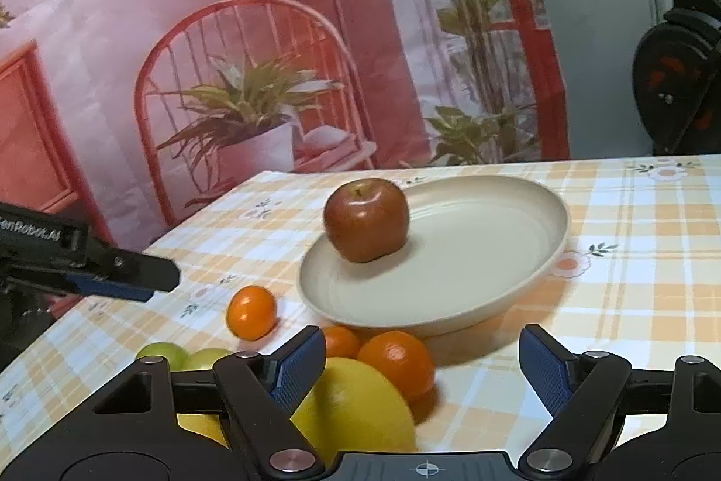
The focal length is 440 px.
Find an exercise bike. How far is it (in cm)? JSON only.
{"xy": [710, 91], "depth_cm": 96.5}
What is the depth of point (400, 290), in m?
0.292
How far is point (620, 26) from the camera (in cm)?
128.9
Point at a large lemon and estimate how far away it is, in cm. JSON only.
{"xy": [352, 408], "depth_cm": 15.0}
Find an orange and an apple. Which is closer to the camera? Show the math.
Orange: pixel (395, 353), depth ≈ 19.7 cm
Apple: pixel (365, 215), depth ≈ 31.1 cm
Compare the depths: 19.7 < 31.1
Closer: orange
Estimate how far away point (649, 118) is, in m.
1.266
